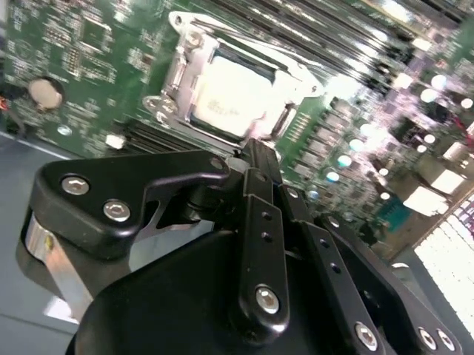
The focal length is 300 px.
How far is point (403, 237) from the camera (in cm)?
22.1
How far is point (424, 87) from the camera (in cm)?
18.5
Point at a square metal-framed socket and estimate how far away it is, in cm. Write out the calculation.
Location: (234, 89)
Endpoints: (211, 143), (252, 37)
Apparent size = √((252 − 211)² + (143 − 37)²) = 114 px
Physical size ≈ 7.5 cm
Depth = focal length × physical size ÷ apparent size = 300 × 7.5 ÷ 114 = 19.7 cm
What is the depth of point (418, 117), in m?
0.198
